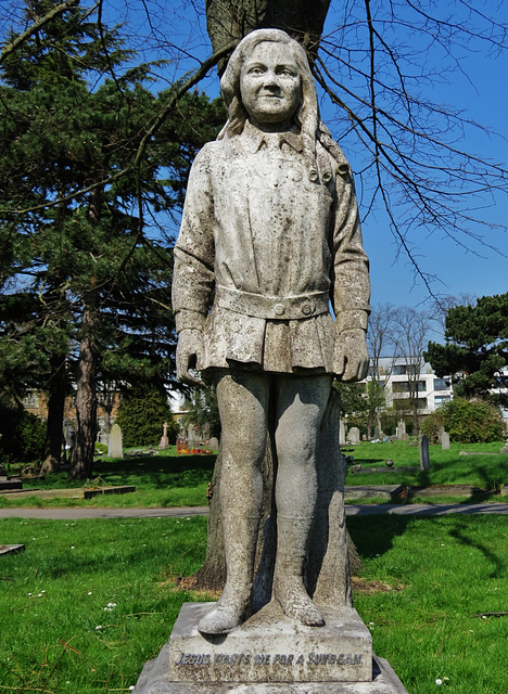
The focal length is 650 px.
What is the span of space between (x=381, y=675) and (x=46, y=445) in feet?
65.1

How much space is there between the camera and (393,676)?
9.56ft

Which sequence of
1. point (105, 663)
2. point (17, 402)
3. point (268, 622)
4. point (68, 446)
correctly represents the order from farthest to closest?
point (68, 446)
point (17, 402)
point (105, 663)
point (268, 622)

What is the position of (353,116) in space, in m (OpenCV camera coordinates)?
(1.09, -2.53, 7.09)

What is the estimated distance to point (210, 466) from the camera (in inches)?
820

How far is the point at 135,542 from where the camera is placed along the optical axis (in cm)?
811

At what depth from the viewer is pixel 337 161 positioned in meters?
3.41

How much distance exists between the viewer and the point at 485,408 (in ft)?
112

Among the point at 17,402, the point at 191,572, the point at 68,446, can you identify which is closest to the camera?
the point at 191,572

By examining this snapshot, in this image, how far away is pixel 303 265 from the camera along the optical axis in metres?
3.13

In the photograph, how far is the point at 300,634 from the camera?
2766 millimetres

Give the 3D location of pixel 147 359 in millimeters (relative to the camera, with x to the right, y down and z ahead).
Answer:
(-2903, 339, 17562)

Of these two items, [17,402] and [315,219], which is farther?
[17,402]

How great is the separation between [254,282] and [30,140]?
42.9ft

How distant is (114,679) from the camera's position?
11.9 ft

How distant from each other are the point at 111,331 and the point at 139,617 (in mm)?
12374

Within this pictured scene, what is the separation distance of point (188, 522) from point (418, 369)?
45.8 meters

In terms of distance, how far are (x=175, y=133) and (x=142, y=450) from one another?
24.4 m

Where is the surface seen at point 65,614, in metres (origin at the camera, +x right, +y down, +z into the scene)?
(-1.39, 1.98, 4.78)

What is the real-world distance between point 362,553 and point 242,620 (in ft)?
14.6

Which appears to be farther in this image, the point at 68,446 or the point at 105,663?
the point at 68,446

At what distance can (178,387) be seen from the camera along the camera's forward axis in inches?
789

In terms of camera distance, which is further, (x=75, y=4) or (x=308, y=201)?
(x=75, y=4)
